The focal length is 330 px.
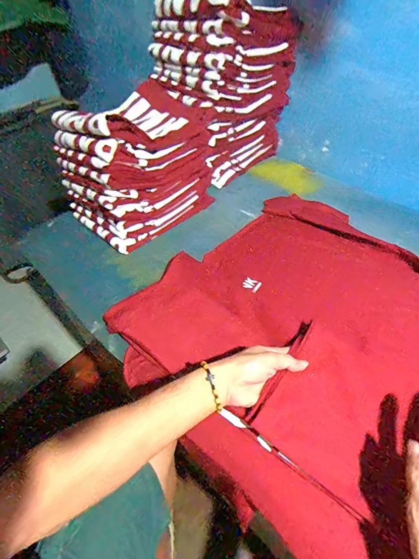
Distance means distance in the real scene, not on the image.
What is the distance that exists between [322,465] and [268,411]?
0.09m

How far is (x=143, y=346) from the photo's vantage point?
0.57 metres

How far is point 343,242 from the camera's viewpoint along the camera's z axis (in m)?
0.66

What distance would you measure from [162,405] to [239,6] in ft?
2.25

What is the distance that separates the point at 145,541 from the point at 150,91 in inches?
34.39

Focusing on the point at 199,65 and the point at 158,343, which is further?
the point at 199,65

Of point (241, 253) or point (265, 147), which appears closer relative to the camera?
point (241, 253)

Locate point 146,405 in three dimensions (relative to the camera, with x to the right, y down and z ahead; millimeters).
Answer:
(-77, 154, 403)

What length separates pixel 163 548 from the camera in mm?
876

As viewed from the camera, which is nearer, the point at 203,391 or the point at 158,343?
the point at 203,391

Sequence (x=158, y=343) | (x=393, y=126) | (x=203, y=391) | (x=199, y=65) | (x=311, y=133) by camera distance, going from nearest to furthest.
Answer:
(x=203, y=391)
(x=158, y=343)
(x=199, y=65)
(x=393, y=126)
(x=311, y=133)

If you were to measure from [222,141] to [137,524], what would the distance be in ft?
2.48

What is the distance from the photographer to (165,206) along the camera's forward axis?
0.71m

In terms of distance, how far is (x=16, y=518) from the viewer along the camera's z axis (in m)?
0.33

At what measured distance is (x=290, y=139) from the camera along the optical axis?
2.880ft

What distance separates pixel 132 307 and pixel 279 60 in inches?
25.14

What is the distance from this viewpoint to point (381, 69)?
27.83 inches

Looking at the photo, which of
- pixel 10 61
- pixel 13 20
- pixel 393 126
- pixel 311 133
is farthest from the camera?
pixel 10 61

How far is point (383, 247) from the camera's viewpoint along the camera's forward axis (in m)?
0.63

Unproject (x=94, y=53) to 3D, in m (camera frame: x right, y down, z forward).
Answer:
(-0.482, -0.946, 1.378)

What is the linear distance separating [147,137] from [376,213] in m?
0.55

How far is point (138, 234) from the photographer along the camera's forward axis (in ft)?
2.27

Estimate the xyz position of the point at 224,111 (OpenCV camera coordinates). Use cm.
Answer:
(3.1, -35.6, 70.0)
